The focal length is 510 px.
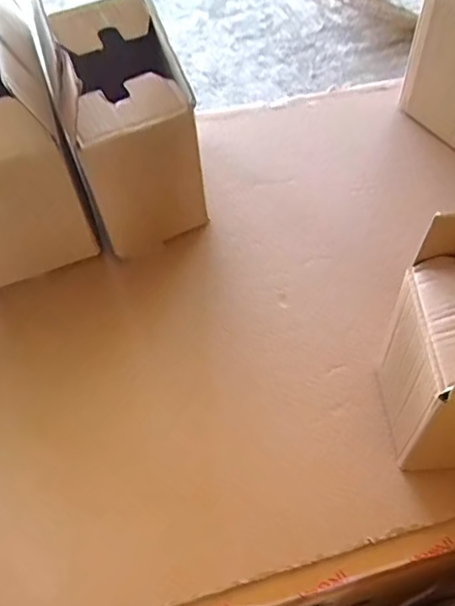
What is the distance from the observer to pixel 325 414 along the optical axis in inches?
21.29

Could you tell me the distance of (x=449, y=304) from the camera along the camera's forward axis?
0.403 meters

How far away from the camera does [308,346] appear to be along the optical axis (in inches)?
23.21

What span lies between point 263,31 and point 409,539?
2.536 metres

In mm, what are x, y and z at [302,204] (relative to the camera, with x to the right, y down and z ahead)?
(106, -126, 727)

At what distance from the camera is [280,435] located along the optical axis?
0.538 m

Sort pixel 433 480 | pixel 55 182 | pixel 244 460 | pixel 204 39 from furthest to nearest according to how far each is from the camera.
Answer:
1. pixel 204 39
2. pixel 55 182
3. pixel 244 460
4. pixel 433 480

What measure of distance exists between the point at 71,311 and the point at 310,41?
2229 mm

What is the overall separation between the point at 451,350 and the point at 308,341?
0.227m

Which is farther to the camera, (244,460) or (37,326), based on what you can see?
(37,326)

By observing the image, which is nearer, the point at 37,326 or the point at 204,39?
the point at 37,326

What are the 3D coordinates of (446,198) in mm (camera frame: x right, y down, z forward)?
(321, -146, 762)

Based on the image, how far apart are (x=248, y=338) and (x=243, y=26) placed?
2326 millimetres

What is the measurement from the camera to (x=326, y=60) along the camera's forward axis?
237.5 centimetres

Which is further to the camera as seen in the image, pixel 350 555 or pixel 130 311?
pixel 130 311

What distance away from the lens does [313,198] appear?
738 millimetres

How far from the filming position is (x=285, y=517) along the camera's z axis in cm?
47.5

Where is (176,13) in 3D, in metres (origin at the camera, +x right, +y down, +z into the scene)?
(-0.208, -1.245, 2.607)

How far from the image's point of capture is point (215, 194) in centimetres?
73.3

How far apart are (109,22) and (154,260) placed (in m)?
0.274

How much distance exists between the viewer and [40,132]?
21.61 inches

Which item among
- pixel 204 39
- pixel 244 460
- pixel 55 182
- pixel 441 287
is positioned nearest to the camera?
pixel 441 287

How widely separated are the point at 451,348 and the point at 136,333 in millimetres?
369
